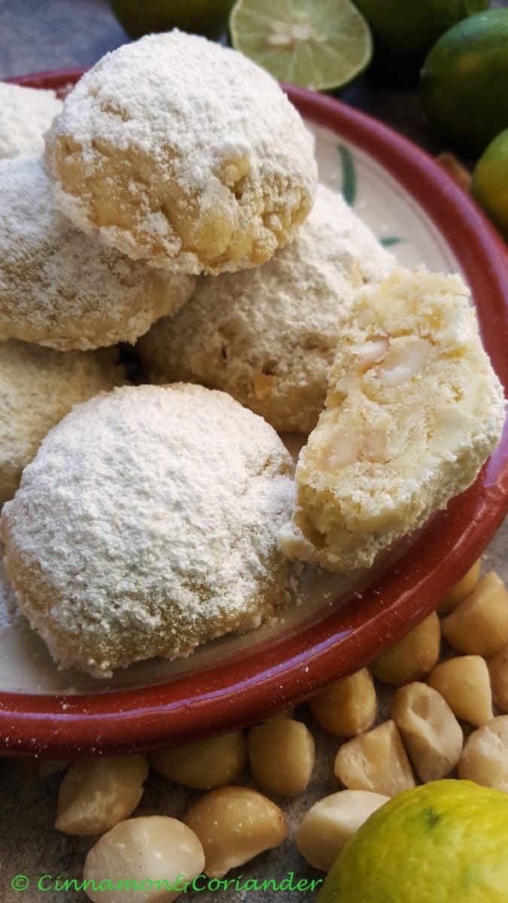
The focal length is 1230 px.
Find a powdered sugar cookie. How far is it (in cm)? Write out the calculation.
Pixel: (395, 421)
Opposite edges: (333, 568), (457, 275)
Apparent size = √((457 − 333)² + (568 − 275)²) = 318 px
Real size ≈ 4.8 cm
Distance from the camera = focal length × real size ÷ apparent size = 1230 × 4.8 ÷ 318 = 18.6 cm
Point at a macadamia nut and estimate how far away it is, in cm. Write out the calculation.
Pixel: (235, 827)
Opposite edges: (197, 835), (284, 816)
Apparent size = √((284 − 197)² + (835 − 816)²) = 89 px
Real size ≈ 1.4 cm
Distance from the camera = focal length × real size ÷ apparent size = 1230 × 1.4 ÷ 89 = 19.3 cm
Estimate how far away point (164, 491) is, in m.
0.185
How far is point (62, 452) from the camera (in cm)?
19.0
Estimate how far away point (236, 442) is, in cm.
19.4
